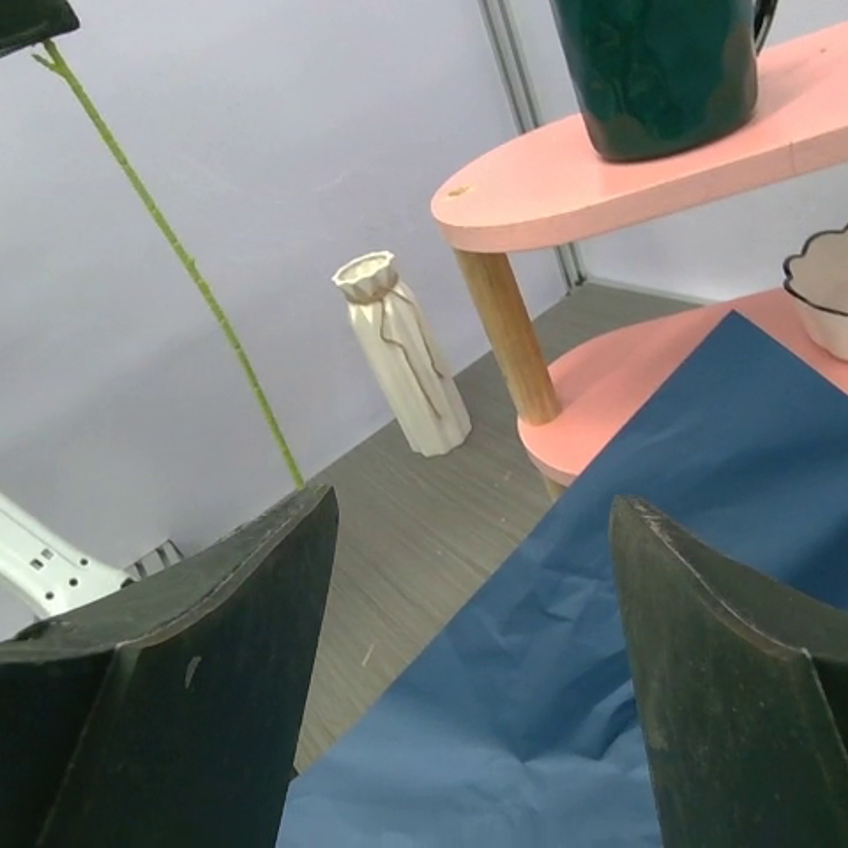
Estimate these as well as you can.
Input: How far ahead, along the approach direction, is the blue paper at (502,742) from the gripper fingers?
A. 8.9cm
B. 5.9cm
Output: B
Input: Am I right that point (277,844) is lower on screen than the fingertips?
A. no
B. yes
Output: B
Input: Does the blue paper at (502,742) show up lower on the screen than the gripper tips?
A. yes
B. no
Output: A
